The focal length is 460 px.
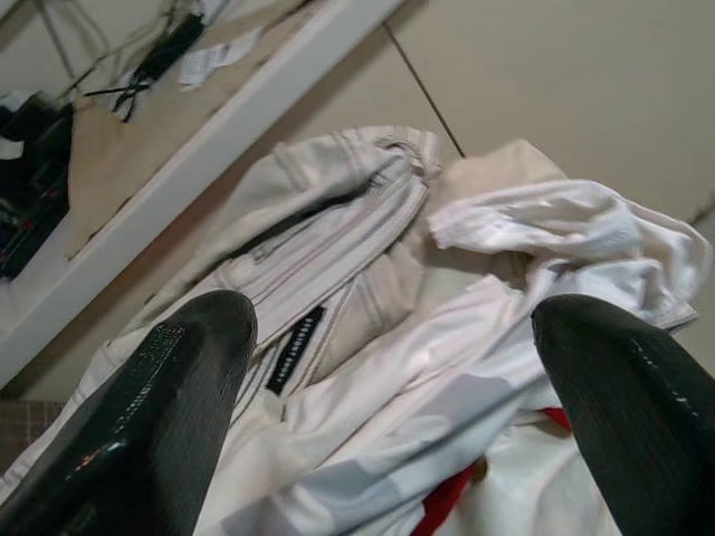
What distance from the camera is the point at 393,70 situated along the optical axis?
1.491ft

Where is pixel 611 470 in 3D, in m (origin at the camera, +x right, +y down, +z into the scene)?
(0.042, 0.034, 0.076)

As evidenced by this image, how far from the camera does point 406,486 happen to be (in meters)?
0.199

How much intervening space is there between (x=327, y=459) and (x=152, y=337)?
15.0cm

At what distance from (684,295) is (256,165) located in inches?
11.32

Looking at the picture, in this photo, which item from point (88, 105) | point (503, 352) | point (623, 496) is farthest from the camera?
point (88, 105)

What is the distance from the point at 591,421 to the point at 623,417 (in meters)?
0.012

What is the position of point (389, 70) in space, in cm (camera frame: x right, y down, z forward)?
(2.9, -20.0, 45.3)

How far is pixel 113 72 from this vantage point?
0.770m

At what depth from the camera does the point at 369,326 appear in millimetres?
272

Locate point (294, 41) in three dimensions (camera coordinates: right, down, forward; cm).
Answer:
(-6.0, -20.8, 41.1)

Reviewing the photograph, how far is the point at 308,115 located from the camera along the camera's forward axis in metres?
0.447

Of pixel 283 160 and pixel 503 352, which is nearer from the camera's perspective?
pixel 503 352

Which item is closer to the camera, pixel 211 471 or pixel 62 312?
pixel 211 471

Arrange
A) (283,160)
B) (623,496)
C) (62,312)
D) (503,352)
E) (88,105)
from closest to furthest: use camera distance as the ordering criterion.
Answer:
(623,496)
(503,352)
(283,160)
(62,312)
(88,105)

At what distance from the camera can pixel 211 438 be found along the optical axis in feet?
0.257

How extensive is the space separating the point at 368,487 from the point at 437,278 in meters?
0.130

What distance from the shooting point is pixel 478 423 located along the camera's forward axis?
8.14 inches

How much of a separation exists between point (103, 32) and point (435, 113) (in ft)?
1.963

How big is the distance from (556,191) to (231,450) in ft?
0.749

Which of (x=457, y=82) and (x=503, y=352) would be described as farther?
(x=457, y=82)

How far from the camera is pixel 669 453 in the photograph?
2.43 inches

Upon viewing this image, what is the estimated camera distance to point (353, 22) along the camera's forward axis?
410 mm
